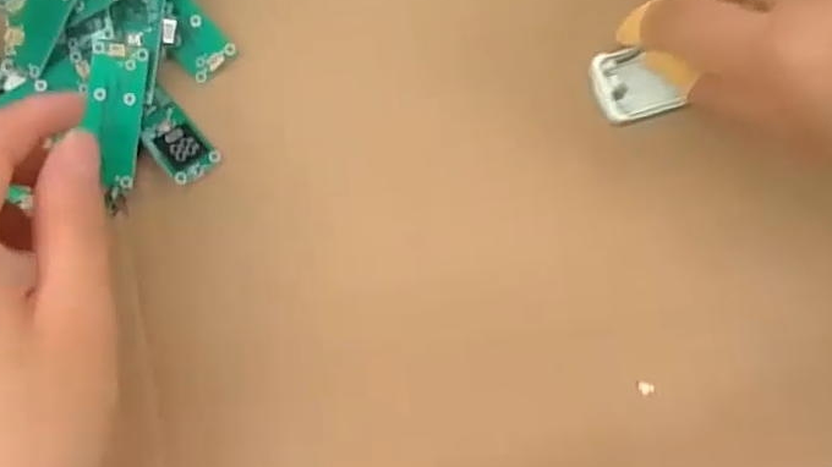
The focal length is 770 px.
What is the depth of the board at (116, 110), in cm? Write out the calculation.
Edge pixels: (131, 39), (108, 196)
Physical size ≈ 5.4 cm
Size in pixels = √((131 - 108)² + (196 - 39)²) = 159 px
Depth = focal length · physical size / size in pixels = 770 · 5.4 / 159 = 26.2 cm
